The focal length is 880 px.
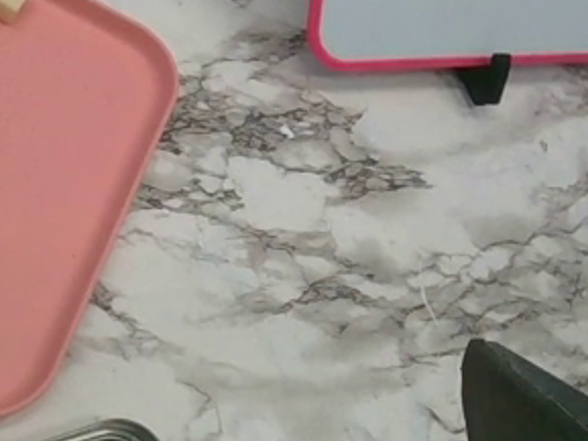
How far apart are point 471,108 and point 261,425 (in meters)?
0.26

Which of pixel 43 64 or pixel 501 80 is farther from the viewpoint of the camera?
pixel 501 80

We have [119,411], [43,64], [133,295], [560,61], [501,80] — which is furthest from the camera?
[560,61]

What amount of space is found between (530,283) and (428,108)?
0.393ft

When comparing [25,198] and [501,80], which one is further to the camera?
[501,80]

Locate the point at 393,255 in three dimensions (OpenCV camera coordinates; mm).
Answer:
(53, 19, 478)

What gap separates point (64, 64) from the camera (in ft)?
1.42

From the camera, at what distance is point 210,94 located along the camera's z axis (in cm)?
46.9

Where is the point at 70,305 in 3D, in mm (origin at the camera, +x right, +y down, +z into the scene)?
(-98, 37, 378)

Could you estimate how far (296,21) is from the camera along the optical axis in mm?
521

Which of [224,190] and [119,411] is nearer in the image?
[119,411]

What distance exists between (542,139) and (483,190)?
72mm

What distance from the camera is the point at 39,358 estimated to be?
1.194 ft

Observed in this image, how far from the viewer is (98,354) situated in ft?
1.25

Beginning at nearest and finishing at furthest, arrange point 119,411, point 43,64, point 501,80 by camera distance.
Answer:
point 119,411 < point 43,64 < point 501,80

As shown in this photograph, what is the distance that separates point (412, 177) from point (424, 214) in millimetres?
23

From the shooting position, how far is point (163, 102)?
444mm

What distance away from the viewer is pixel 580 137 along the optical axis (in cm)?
59.2

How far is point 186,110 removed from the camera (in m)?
0.46

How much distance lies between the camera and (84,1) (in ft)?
1.45

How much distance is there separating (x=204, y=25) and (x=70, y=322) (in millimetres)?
196

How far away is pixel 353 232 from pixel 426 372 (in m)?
0.08

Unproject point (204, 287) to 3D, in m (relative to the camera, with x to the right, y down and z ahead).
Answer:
(-0.043, 0.032, 0.418)
